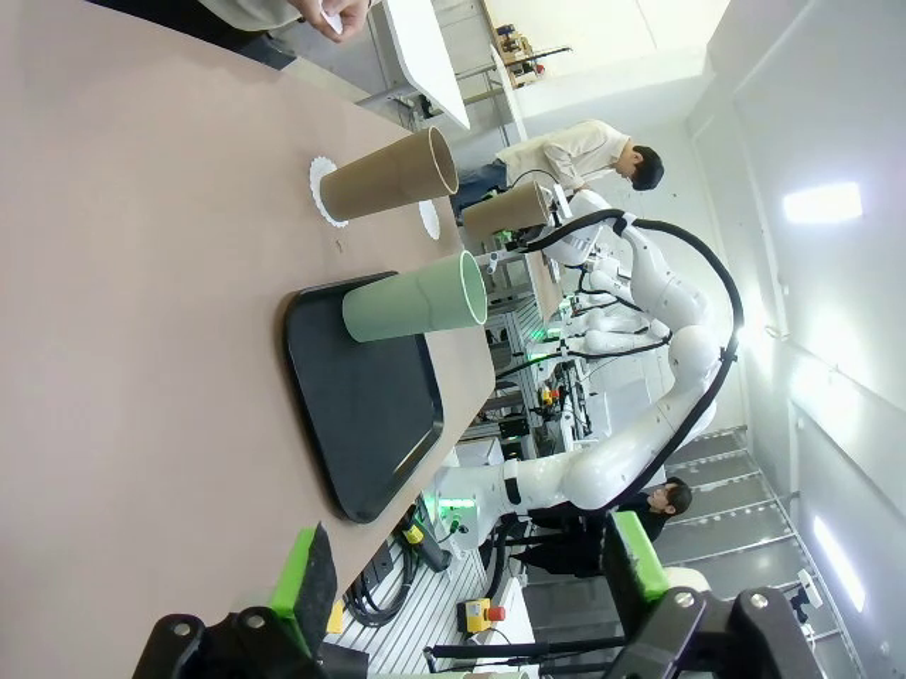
Prompt: Is the mint cup near (442, 296) narrow enough to fit in a gripper that opens to 13 centimetres? (yes/no)
Response: Yes

Prompt: Image-space vertical direction needed to move the mint cup near (442, 296) onto the brown cup near (411, 170): up or down?
Response: up

Prompt: In the picture, does the path from the brown cup near (411, 170) to the black tray near (370, 395) go down or up?
Response: down

Prompt: Hey, can you tell me if the brown cup near (411, 170) is narrower than 10 centimetres? (yes/no)
Response: Yes

